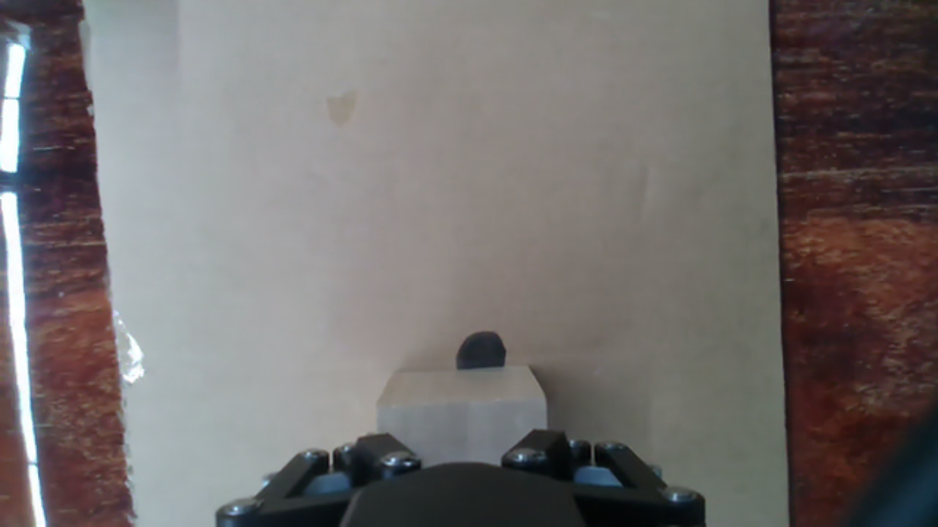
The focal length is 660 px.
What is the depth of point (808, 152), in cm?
29.6
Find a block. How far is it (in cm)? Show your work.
Position in the image: (458, 412)
Opposite edges: (377, 421), (545, 412)
Apparent size = √((545 - 377)² + (421 - 412)²) = 168 px
Actual size ≈ 5.1 cm
Distance from the camera = focal length · actual size / apparent size = 660 · 5.1 / 168 = 20.0 cm
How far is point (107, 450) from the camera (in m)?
0.289
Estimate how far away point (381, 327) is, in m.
0.290
